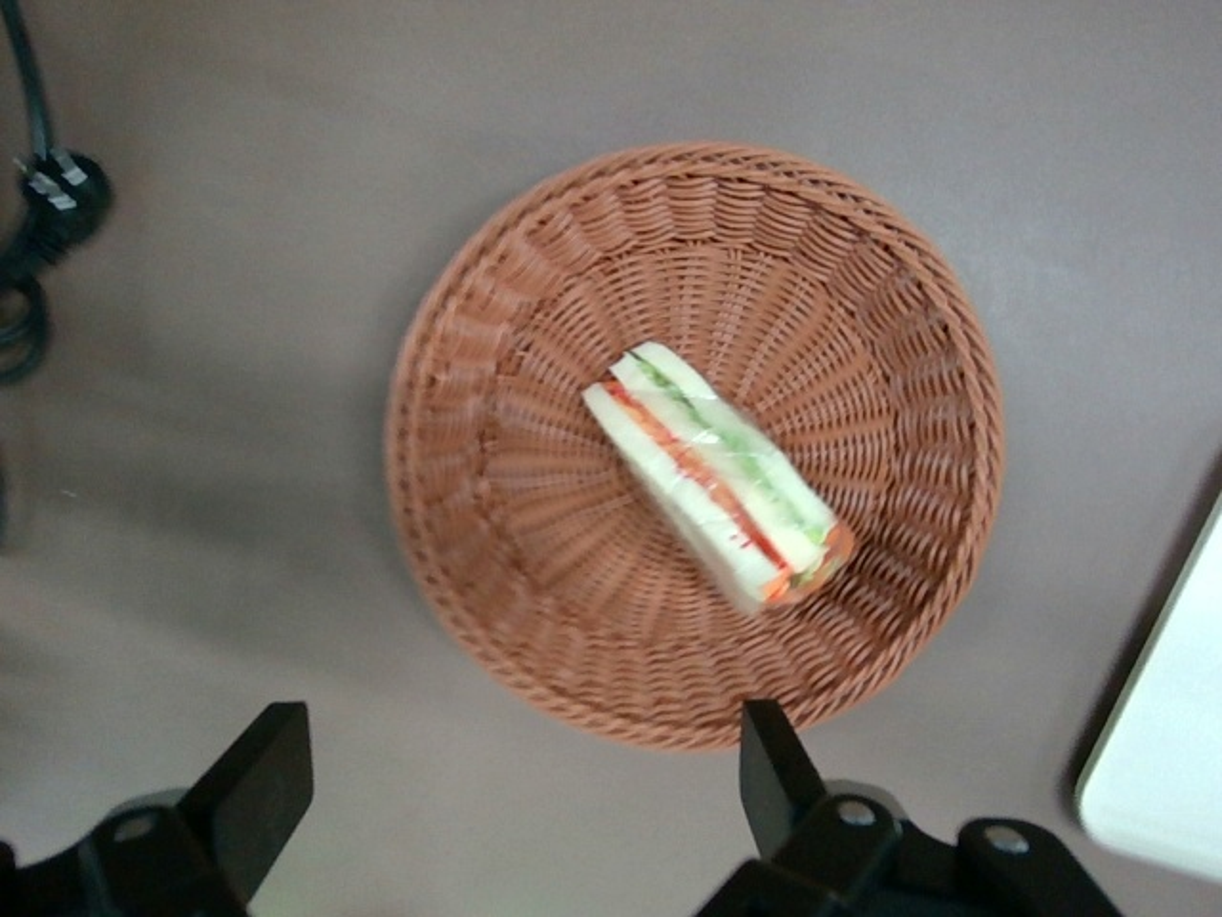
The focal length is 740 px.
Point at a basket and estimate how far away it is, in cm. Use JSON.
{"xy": [480, 554], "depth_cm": 39.1}
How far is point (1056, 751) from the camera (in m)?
0.43
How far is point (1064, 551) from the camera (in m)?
0.41
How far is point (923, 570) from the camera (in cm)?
36.9
